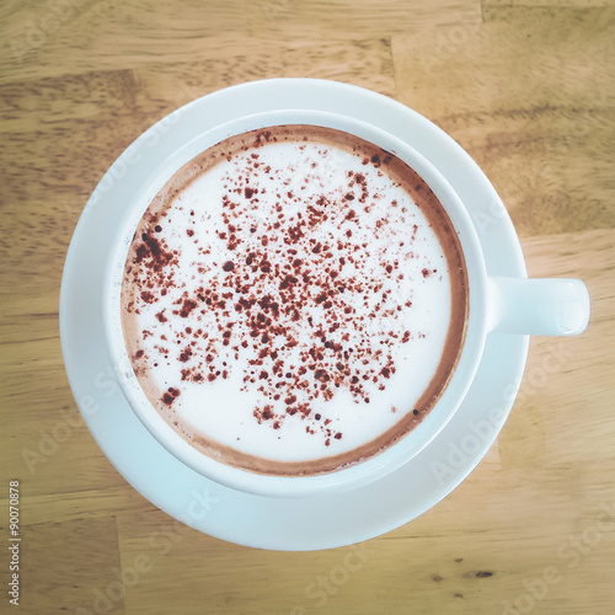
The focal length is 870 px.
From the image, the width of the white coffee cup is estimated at 102 millimetres.
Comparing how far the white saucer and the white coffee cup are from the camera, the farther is the white saucer.
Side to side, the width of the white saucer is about 144 millimetres.
